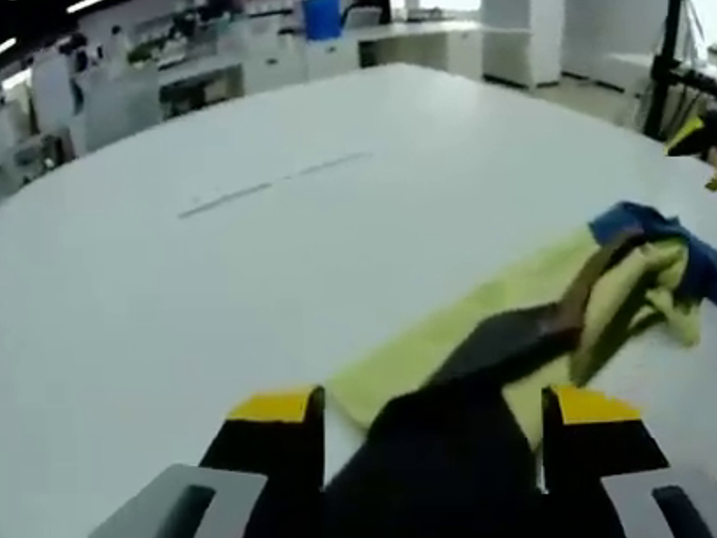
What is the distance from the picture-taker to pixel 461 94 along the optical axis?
72.9 cm

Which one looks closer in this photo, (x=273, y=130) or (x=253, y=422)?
(x=253, y=422)

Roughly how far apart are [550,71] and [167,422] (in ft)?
15.645

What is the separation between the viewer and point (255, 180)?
0.481m

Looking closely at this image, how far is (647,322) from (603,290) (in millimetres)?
63

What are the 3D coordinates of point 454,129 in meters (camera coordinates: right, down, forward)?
(0.149, -0.223, 0.554)

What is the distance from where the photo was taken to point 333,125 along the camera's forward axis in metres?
0.619

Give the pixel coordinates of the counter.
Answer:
(204, 259)

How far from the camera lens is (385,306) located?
0.914ft

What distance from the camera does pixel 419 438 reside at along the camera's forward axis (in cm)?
16.6

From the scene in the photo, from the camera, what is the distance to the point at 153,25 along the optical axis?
14.434 ft

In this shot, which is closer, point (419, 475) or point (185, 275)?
point (419, 475)

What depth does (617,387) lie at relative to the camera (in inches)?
7.43

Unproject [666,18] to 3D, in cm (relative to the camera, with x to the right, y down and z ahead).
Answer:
(63.3, -53.2, 45.0)

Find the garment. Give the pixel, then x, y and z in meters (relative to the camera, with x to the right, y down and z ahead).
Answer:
[521,373], at (0.084, 0.058, 0.181)

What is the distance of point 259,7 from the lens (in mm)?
4811

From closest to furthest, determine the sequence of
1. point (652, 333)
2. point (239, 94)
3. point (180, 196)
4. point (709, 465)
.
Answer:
point (709, 465)
point (652, 333)
point (180, 196)
point (239, 94)

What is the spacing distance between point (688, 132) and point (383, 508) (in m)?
0.342

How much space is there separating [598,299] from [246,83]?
90.93 inches
